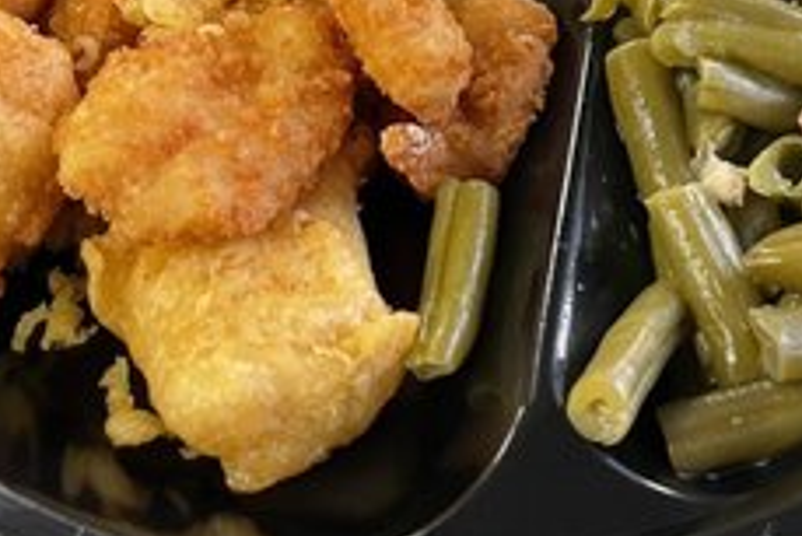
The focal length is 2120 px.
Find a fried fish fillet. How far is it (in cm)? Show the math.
Pixel: (260, 334)
Opposite edges: (99, 320), (411, 338)
Size in the image = sqrt((411 - 99)^2 + (338 - 320)^2) = 313 px
Actual size ≈ 5.2 cm
Distance from the camera = focal length * actual size / size in the image = 2120 * 5.2 / 313 = 35.2 cm
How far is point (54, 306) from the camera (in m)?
0.38
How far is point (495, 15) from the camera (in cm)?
41.3
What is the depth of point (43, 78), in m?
0.38
